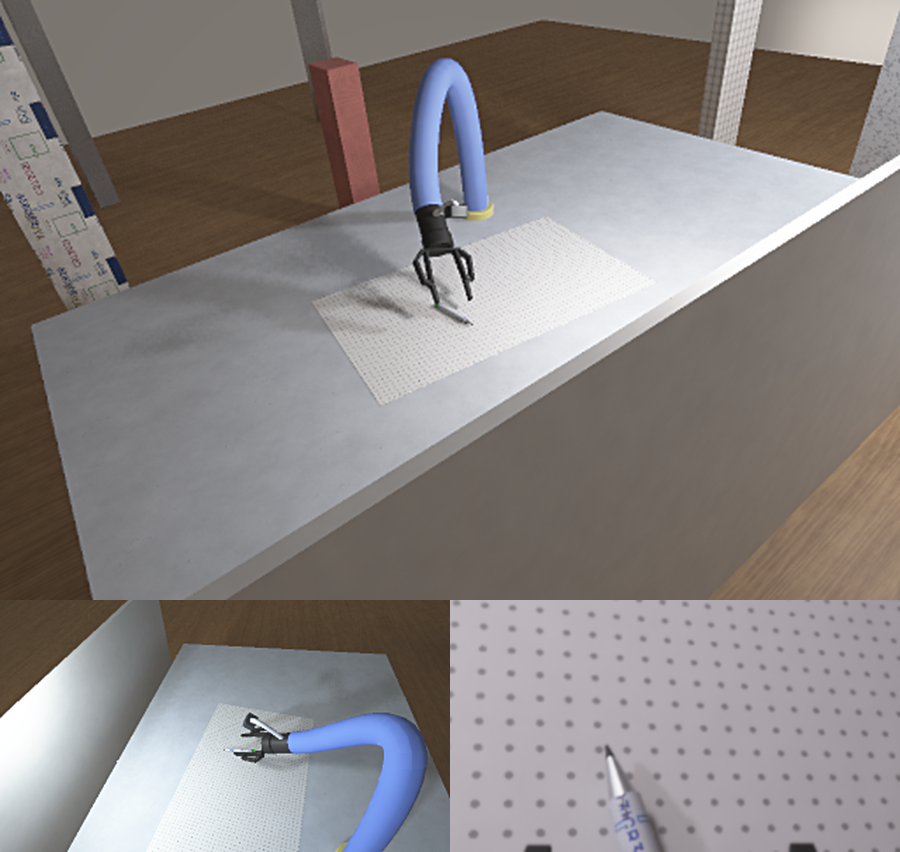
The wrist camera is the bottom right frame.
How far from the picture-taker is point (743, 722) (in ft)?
0.784

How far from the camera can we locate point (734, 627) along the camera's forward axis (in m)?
0.264

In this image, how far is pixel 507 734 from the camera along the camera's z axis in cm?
20.9

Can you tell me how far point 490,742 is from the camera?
0.206 metres

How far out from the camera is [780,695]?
9.89 inches

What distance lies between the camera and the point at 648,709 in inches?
9.05

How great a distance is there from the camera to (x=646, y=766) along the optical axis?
0.712 ft
